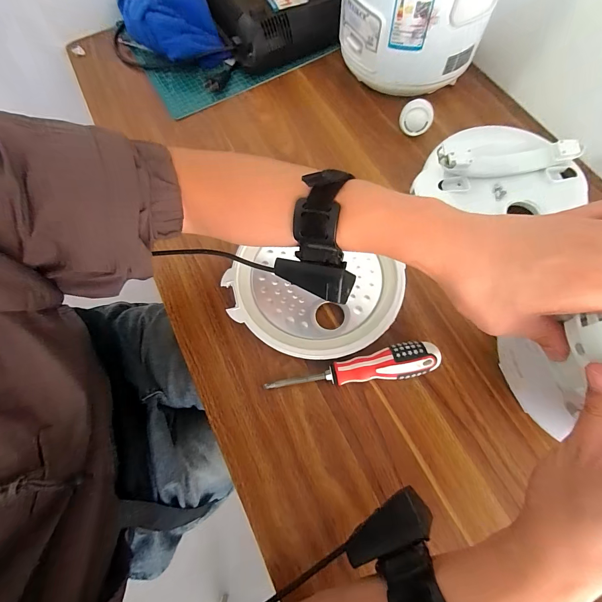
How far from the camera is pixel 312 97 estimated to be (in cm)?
51.8

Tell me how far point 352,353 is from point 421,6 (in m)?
0.41

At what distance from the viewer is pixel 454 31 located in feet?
1.30

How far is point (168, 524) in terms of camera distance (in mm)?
421

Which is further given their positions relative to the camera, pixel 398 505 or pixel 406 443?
pixel 406 443

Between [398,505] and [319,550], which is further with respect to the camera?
[319,550]

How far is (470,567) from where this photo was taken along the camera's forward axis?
207 millimetres

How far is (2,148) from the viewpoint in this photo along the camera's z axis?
19.7cm

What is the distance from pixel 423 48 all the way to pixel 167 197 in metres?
0.39

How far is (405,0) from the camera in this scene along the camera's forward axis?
369mm

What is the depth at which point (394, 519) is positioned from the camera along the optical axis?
0.811 feet

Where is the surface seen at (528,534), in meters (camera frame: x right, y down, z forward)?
(0.140, 0.143, 0.195)

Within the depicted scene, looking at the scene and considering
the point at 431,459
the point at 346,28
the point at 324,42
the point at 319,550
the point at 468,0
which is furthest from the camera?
the point at 324,42

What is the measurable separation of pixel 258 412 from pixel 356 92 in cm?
49.8

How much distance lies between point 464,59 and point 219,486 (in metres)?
0.72

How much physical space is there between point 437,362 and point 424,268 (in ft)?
0.46

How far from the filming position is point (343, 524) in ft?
0.98

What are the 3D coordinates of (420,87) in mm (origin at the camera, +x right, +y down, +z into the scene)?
(176, -316, 469)

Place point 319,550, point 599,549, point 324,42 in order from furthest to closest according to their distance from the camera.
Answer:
point 324,42 → point 319,550 → point 599,549

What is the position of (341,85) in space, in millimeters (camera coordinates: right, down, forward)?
(65, -347, 510)

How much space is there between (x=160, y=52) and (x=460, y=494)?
2.495 feet

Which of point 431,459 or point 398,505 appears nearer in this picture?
point 398,505

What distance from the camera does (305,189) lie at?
0.808 feet
